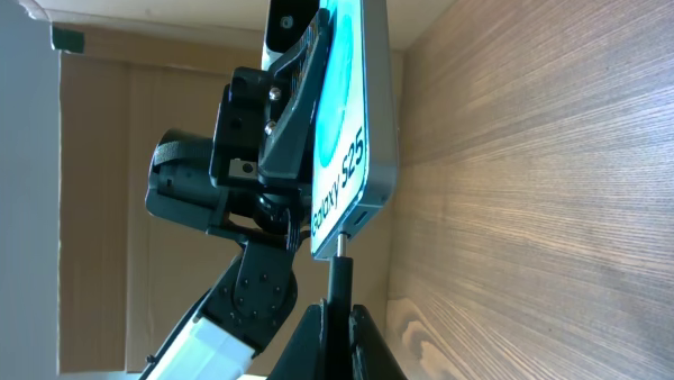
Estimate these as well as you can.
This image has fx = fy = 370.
The spot at pixel (143, 334) and the spot at pixel (239, 89): which one is nearer to the camera?
Answer:
spot at pixel (239, 89)
Who's closer to the camera, the spot at pixel (39, 279) or the spot at pixel (527, 229)?
Answer:
spot at pixel (527, 229)
Need depth of the spot at pixel (376, 145) from the camera. Answer in centimetres. No need to be exact.
Answer:
8
Range to the spot at pixel (245, 51), in centimetres? No need to be exact.
Answer:
81
Find the real distance, not the image one, between the spot at pixel (527, 229) and the spot at pixel (619, 332). Answer in centimetres. No need to be exact.
Answer:
14
